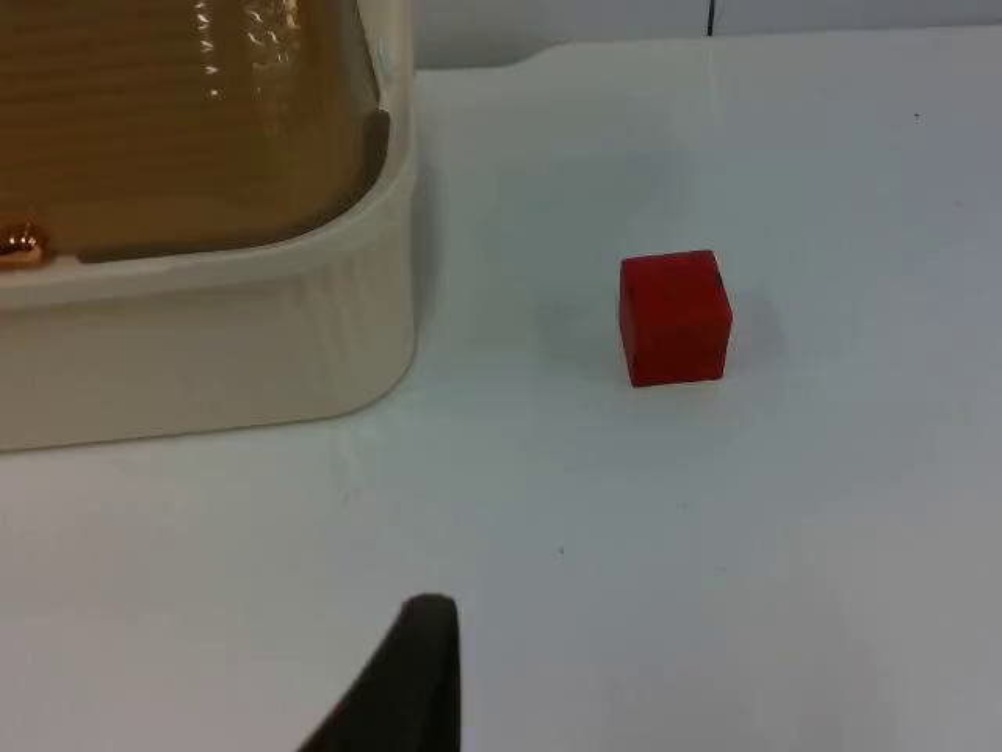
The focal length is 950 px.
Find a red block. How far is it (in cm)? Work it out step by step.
Pixel: (677, 317)
Endpoints: (669, 254), (682, 381)
Apparent size = √((682 − 669)² + (381 − 254)²) = 128 px
Physical size ≈ 6.7 cm
Depth = focal length × physical size ÷ apparent size = 950 × 6.7 ÷ 128 = 49.7 cm
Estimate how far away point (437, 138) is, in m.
0.671
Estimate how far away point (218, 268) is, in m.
0.393
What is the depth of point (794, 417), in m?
0.488
